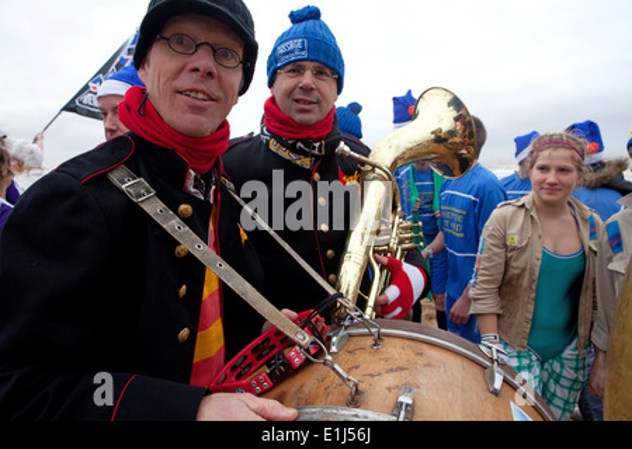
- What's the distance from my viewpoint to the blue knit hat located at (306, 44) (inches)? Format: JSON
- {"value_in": 42.6}
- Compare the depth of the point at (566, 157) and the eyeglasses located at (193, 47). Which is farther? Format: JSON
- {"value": "point at (566, 157)"}
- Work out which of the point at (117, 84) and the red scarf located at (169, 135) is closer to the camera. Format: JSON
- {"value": "red scarf located at (169, 135)"}
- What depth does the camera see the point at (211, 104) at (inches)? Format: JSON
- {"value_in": 26.8}
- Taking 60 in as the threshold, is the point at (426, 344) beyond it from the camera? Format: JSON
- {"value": false}
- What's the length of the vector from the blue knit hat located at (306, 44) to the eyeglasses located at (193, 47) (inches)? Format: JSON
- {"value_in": 19.3}
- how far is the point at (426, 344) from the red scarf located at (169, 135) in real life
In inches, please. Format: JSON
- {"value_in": 20.7}
